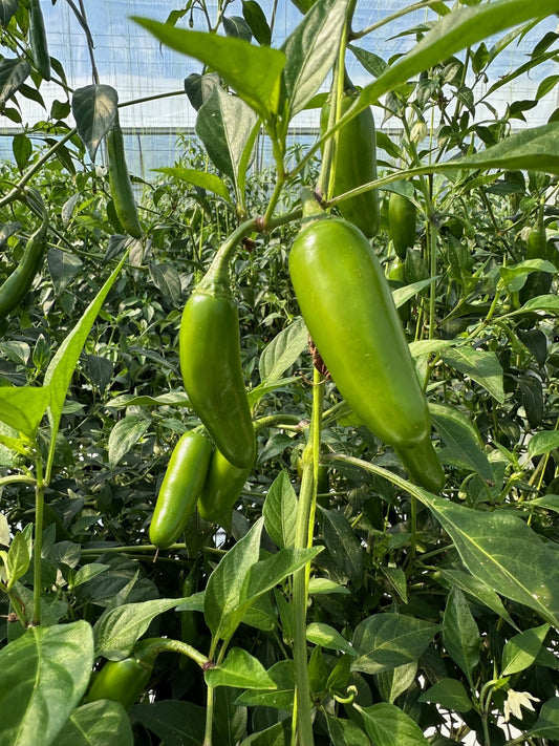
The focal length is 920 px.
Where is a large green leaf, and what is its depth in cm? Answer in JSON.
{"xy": [73, 353], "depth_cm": 34.4}
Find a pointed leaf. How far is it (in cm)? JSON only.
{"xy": [230, 62], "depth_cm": 26.5}
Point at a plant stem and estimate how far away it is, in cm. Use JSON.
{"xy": [37, 540], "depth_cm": 35.5}
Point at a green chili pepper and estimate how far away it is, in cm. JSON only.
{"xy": [363, 336], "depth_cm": 31.4}
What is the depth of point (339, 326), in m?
0.316
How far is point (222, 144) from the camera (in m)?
0.381
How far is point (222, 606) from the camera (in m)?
0.368
